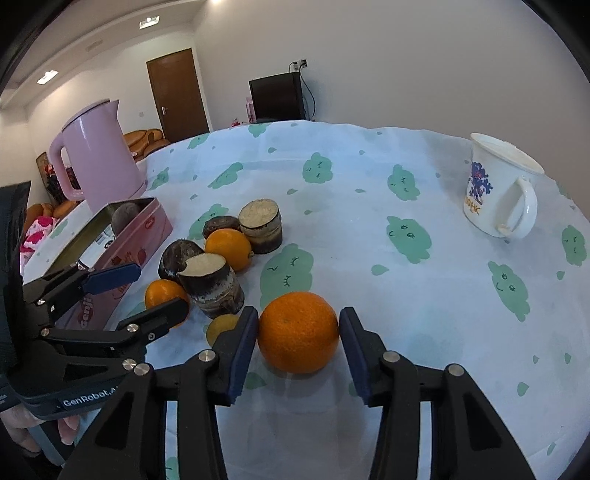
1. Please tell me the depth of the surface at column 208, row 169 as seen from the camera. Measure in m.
0.361
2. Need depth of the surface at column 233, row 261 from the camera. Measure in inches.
6.9
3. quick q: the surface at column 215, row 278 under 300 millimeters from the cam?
Yes.
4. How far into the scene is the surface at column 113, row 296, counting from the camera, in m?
0.169
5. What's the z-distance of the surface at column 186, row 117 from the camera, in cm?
323.5
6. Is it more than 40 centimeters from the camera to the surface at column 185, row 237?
No.
